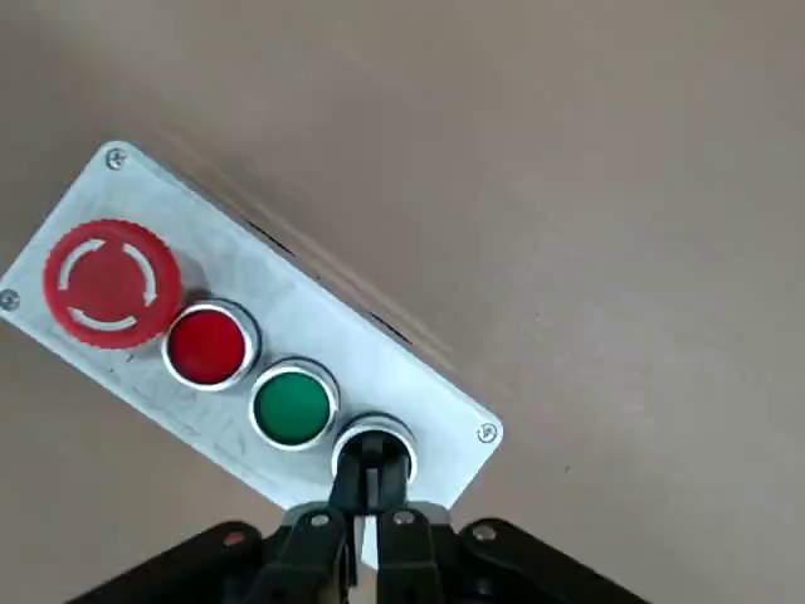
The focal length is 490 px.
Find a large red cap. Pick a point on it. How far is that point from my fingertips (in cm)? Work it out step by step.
Where the fingertips would meet: pixel (377, 474), depth ≈ 15.6 cm
Large red cap: pixel (107, 283), depth ≈ 14.0 cm
Ahead = object depth - fingertip depth = 14.0 - 15.6 = -1.6 cm
Right of the fingertips ≈ -7.8 cm
Down from the fingertips ≈ -6.1 cm
Straight-line distance = sqrt(ahead^2 + right^2 + down^2) = sqrt((-1.6)^2 + (-7.8)^2 + (-6.1)^2) = 10.0 cm
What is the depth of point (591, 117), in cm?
23.0
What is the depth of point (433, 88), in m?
0.224
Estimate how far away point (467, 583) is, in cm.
9.9
